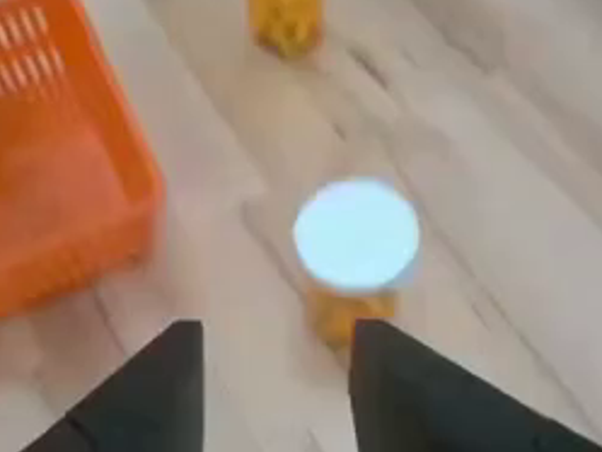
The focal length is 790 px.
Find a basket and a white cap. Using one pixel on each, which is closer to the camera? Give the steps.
Basket: at (15, 170), depth: about 40.1 cm
White cap: at (359, 226), depth: about 28.5 cm
Depths: 28.5 < 40.1
Answer: white cap
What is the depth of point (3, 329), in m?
0.356
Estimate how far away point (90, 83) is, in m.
0.378
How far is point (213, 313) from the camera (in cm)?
34.8
